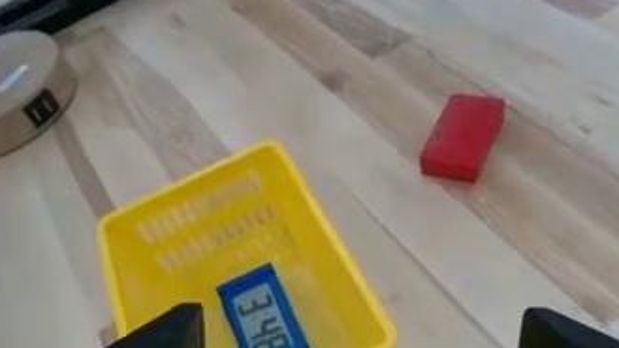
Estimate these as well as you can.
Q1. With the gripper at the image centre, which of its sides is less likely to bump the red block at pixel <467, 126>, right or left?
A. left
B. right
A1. A. left

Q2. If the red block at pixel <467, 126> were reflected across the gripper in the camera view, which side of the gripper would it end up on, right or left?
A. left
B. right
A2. A. left

